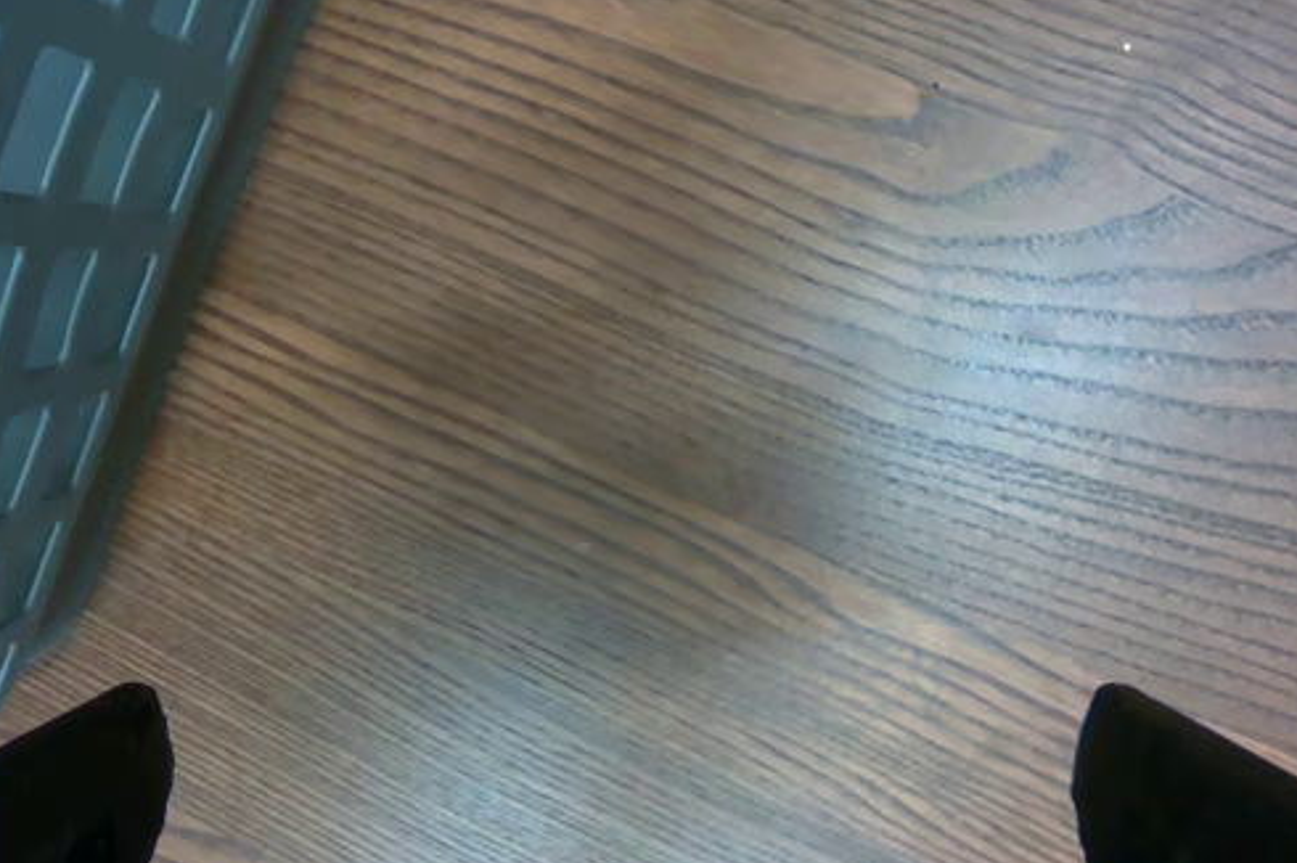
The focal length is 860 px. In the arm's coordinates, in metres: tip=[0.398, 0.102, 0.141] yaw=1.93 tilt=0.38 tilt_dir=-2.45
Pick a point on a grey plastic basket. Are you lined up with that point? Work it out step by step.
Grey plastic basket: pixel (19, 93)
Going straight down, the gripper lands at: (675, 499)
Error right in the image ≈ -0.105 m
Error up in the image ≈ 0.085 m
Image right, in the arm's axes = (cos(yaw), sin(yaw)) = (cos(1.93), sin(1.93)) = (-0.352, 0.936)
Image up, in the arm's axes = (-sin(yaw), cos(yaw)) = (-0.936, -0.352)
Move = error right × image right + error up × image up = -0.105 × (-0.352, 0.936) + 0.085 × (-0.936, -0.352) = (-0.043, -0.128) m
New position = tip + move = (0.398, 0.102) + (-0.043, -0.128) = (0.355, -0.026) m
Distance to move = √((-0.043)² + (-0.128)²) = 0.135 m
Lined up (within 0.02 m)? 0.135 ≥ 0.02, so no
